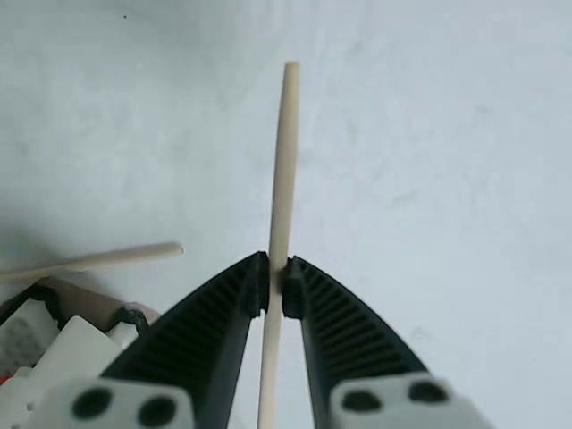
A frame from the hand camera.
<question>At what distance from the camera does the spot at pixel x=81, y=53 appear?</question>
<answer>191 millimetres, roughly.</answer>
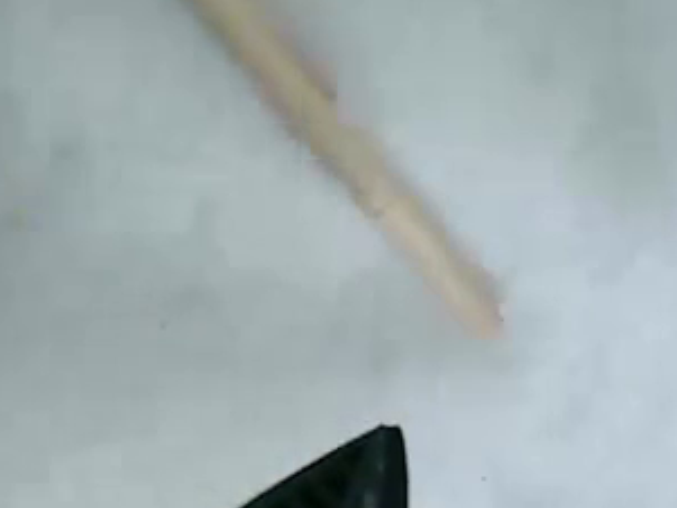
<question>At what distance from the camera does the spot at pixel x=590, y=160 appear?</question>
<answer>144 millimetres, roughly.</answer>
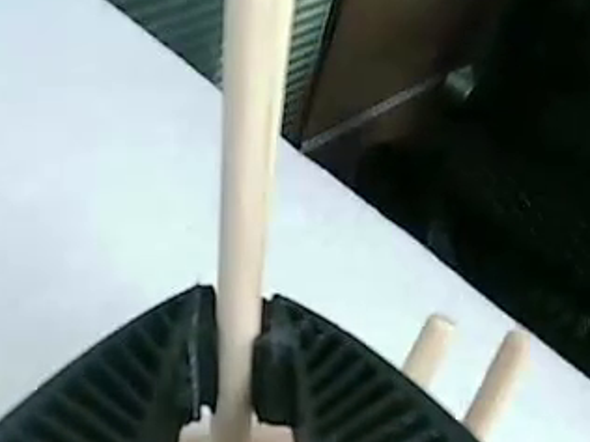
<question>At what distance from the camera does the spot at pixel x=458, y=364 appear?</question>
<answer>410 millimetres, roughly.</answer>
